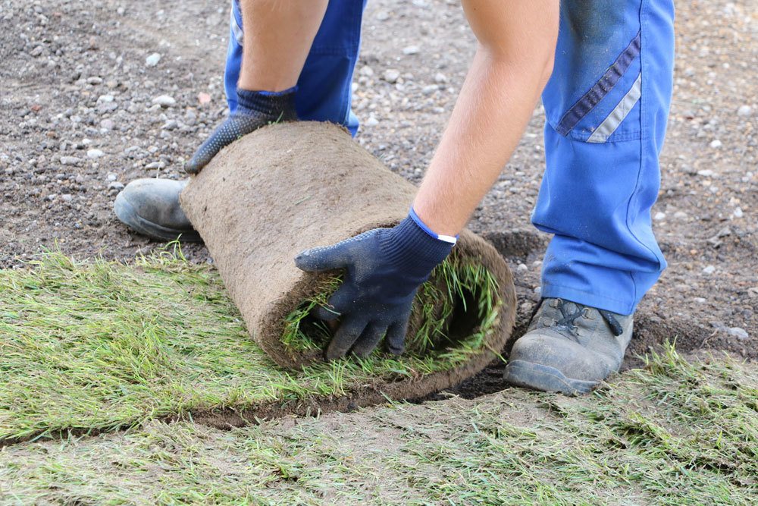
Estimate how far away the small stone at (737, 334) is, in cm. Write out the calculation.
Opposite edges: (728, 328), (748, 338)
Real size ≈ 7.5 cm
Apparent size = √((748 - 728)² + (338 - 328)²) = 22 px
Focal length ≈ 1500 px
Distance from the camera = focal length × real size / apparent size = 1500 × 7.5 / 22 = 511.4 cm
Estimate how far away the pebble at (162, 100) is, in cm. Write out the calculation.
Opposite edges: (152, 99), (176, 102)
Real size ≈ 11.8 cm
Apparent size = √((176 - 152)² + (102 - 99)²) = 24 px
Distance from the camera = focal length × real size / apparent size = 1500 × 11.8 / 24 = 737.5 cm
